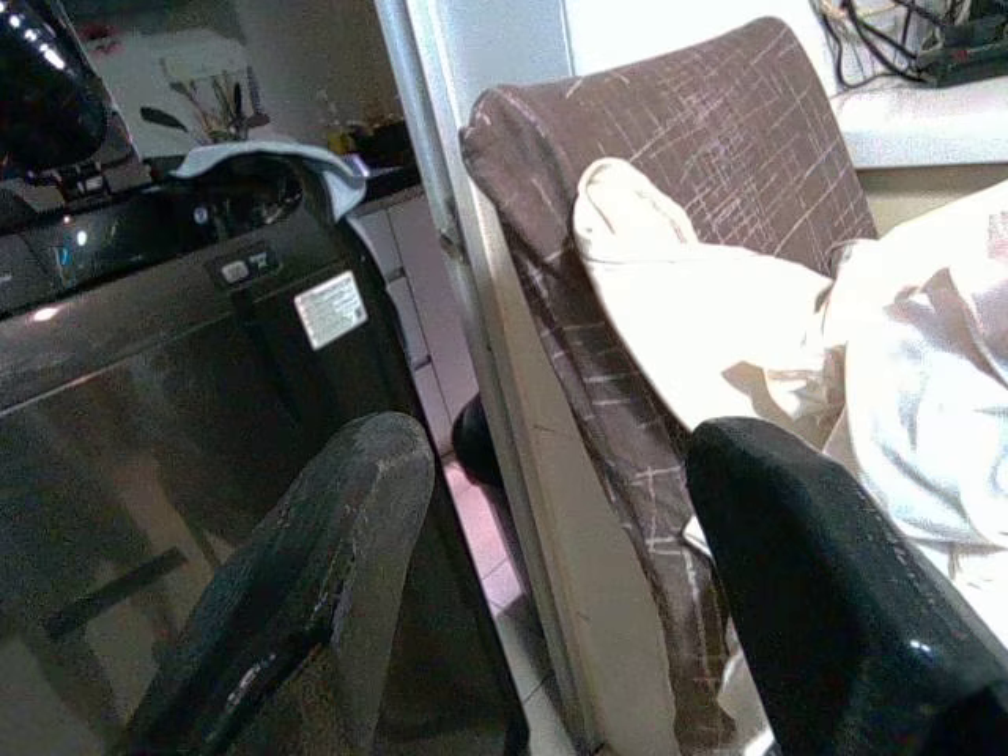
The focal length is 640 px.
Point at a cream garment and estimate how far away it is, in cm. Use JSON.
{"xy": [709, 315], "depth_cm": 33.4}
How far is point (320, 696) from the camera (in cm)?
6.1
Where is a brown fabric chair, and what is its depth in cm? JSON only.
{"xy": [662, 175], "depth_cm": 38.2}
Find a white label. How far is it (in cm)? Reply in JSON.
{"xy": [328, 307], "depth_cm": 52.6}
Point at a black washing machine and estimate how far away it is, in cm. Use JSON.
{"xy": [191, 410], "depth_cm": 46.0}
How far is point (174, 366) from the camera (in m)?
0.448
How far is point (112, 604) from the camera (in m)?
0.442
